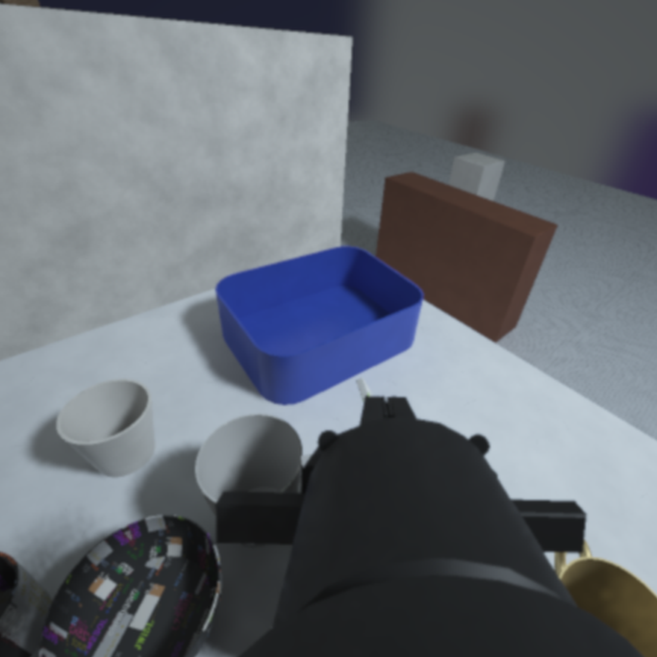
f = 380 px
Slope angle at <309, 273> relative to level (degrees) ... 90
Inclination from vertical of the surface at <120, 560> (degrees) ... 19
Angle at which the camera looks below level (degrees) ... 39
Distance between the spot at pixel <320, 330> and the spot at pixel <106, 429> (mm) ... 316
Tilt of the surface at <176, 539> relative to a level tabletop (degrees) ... 72
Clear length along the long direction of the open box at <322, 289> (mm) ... 271
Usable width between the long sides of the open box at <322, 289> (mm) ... 209
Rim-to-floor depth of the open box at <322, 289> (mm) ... 87
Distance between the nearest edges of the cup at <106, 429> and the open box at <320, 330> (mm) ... 121
